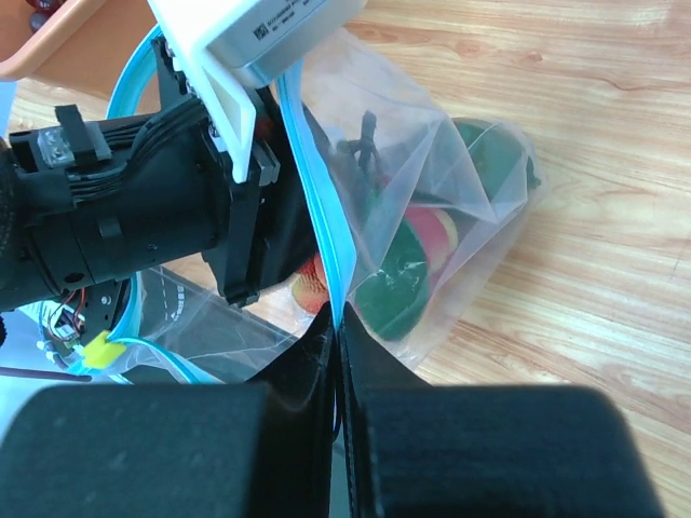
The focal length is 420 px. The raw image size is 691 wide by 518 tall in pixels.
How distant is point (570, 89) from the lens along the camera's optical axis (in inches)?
10.86

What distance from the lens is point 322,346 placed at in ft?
0.334

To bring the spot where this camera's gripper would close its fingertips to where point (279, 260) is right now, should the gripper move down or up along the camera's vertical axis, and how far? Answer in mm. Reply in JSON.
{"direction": "up", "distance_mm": 19}

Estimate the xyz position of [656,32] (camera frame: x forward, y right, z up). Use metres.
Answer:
(0.256, 0.196, 0.139)

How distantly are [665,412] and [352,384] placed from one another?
0.855 ft

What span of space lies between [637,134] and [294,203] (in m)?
0.235

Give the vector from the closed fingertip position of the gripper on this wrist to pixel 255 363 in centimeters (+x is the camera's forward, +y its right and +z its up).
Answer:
(22.8, -7.6, -7.5)

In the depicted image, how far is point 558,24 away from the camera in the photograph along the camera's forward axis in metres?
0.281

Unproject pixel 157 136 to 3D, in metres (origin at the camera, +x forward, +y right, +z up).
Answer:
(0.138, -0.061, 0.040)

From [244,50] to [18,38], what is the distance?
372 mm

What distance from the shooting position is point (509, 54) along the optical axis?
295 mm

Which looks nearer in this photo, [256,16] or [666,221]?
[256,16]

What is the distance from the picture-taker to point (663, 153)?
251mm

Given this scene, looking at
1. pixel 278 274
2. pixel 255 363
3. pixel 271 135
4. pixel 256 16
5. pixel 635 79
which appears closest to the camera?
pixel 256 16

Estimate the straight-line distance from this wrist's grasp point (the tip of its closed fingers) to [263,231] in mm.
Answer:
48

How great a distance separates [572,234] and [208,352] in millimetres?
321

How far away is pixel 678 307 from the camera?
0.799 feet

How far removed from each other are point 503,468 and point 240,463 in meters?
0.019

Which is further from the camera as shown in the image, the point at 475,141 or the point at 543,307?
the point at 475,141

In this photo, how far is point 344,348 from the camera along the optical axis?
10.2 centimetres

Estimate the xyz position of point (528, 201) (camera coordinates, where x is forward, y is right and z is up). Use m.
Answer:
(0.282, 0.127, 0.038)

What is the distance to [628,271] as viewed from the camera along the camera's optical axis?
25.6 cm

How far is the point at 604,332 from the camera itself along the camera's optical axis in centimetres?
26.0

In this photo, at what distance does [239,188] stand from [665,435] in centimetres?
28.0

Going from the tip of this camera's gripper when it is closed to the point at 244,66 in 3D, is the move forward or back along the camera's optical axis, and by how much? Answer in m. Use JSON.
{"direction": "back", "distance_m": 0.040}

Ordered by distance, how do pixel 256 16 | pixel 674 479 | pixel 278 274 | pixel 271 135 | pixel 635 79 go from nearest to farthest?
pixel 256 16
pixel 271 135
pixel 278 274
pixel 674 479
pixel 635 79

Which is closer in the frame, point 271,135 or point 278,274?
point 271,135
